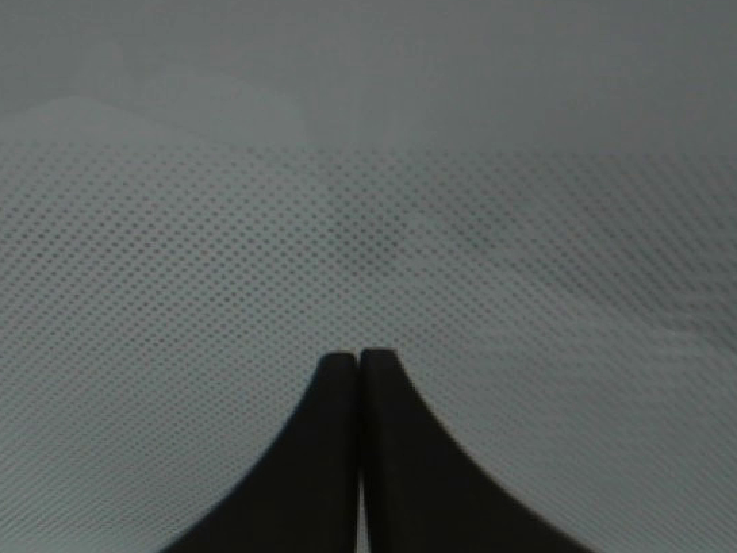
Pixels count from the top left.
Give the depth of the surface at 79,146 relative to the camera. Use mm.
190 mm from the camera.

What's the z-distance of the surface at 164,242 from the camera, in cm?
Somewhere near 20.5 cm.

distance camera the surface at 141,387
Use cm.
Roughly 23.0 cm from the viewpoint.

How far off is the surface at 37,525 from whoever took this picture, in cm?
Somewhere near 25.3 cm.

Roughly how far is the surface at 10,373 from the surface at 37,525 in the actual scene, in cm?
They're about 7.1 cm apart.

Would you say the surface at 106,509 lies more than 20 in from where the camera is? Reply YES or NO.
NO

